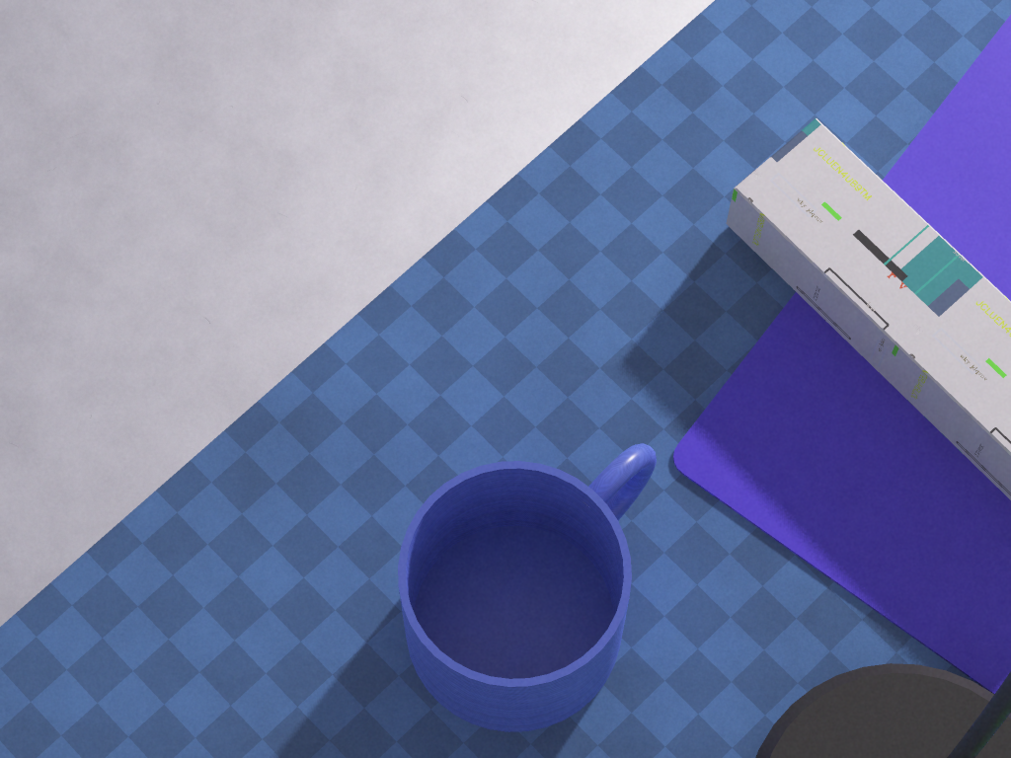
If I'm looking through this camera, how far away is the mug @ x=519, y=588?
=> 97.8 centimeters.
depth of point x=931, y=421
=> 100.3 centimeters.
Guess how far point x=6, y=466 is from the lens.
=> 193.9 centimeters.
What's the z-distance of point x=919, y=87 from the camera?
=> 106.1 centimeters.
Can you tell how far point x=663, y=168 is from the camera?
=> 104.8 centimeters.
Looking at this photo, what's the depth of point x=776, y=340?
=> 101.8 centimeters.
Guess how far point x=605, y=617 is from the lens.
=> 97.4 centimeters.
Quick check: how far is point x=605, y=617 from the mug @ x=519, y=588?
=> 3.7 centimeters.
